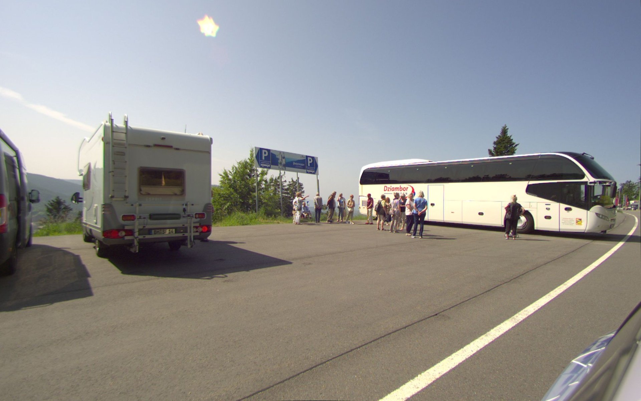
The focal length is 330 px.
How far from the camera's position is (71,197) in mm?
10384

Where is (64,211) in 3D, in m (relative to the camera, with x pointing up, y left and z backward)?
(-0.59, 10.46, -13.77)

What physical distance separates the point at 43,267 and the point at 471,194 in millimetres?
16150

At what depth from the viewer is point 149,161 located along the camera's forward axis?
278 inches

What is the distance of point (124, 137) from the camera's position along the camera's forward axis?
6747 millimetres

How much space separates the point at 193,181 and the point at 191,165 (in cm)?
35

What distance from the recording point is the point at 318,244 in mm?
10272

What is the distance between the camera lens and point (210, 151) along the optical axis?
7.87 meters

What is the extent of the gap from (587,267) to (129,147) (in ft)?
32.8

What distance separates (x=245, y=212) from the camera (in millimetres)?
21286

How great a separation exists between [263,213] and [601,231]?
59.2ft

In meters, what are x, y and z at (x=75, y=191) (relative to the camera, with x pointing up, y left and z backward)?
(0.14, 7.59, -10.44)

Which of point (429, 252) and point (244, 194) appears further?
point (244, 194)

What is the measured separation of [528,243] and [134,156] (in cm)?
1175

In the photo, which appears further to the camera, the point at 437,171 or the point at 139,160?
the point at 437,171

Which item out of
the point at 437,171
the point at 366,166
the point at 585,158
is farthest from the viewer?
the point at 366,166

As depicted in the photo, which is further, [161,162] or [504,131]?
[504,131]

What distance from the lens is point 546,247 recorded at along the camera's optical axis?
1013 centimetres

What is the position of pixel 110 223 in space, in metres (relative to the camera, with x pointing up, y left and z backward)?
(-0.50, 4.05, -6.53)

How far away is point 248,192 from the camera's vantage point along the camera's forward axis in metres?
22.4

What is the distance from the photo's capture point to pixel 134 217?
21.5ft

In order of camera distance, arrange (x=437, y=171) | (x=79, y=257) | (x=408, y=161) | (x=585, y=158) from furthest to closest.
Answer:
1. (x=408, y=161)
2. (x=437, y=171)
3. (x=585, y=158)
4. (x=79, y=257)

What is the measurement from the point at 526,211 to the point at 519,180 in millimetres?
1293
